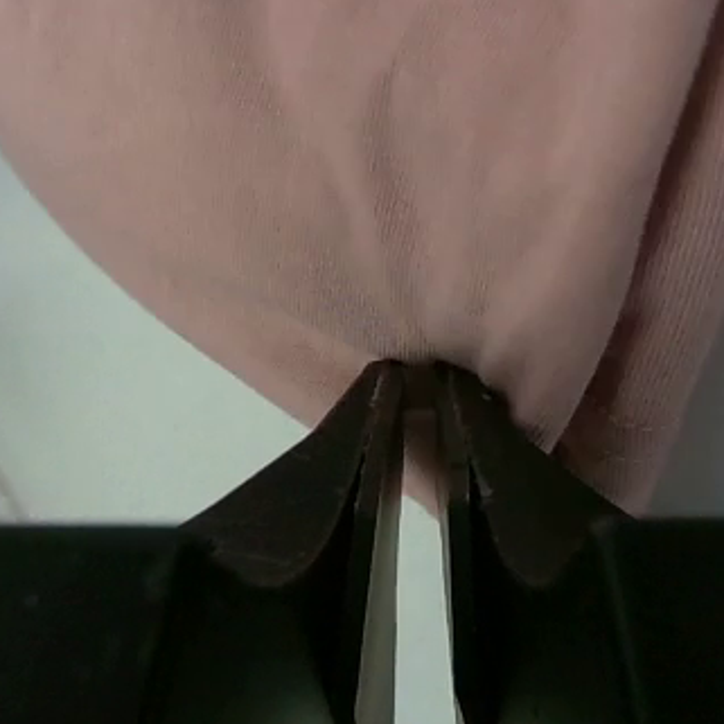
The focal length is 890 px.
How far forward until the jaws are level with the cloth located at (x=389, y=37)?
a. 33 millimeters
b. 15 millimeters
a
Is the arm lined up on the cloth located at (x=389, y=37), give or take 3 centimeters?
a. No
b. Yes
a
